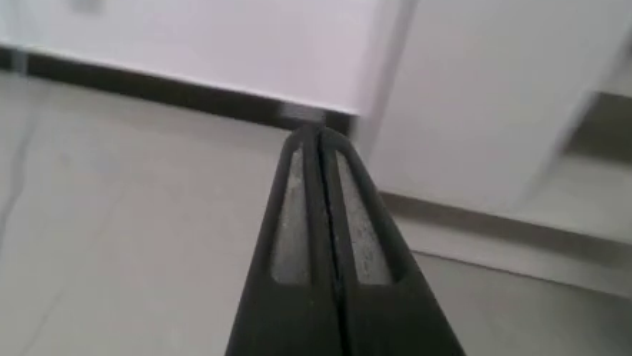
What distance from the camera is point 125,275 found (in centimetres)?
62.6

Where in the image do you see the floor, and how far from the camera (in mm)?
(37, 255), 624 mm

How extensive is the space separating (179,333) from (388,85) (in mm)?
404

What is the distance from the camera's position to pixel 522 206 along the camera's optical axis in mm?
666

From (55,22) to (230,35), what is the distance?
31.8 cm

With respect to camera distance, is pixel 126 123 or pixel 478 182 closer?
pixel 478 182

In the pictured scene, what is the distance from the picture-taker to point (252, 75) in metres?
0.796

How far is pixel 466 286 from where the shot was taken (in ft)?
2.341

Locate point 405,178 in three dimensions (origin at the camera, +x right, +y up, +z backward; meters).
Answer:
(0.115, 0.000, -0.622)

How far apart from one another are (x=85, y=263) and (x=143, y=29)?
15.63 inches

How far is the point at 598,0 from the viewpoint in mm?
437

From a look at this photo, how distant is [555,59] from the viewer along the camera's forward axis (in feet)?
1.581

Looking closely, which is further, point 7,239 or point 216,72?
point 216,72

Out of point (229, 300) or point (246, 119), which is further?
point (246, 119)

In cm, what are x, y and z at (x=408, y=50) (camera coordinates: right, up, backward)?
(9.5, 13.4, -49.0)

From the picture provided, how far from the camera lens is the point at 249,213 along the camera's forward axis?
28.67 inches

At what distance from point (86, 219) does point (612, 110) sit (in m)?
0.827

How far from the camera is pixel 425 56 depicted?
0.493m
